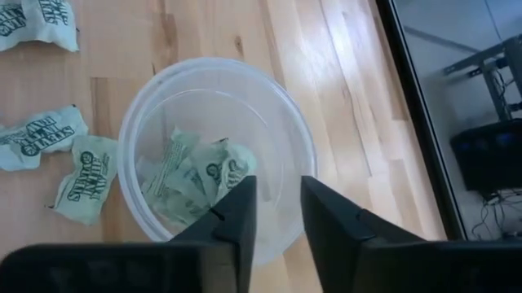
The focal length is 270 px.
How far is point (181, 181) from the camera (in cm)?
17.7
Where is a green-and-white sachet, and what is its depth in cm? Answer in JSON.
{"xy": [86, 185], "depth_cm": 16.2}
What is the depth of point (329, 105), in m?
0.306
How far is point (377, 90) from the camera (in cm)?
36.5
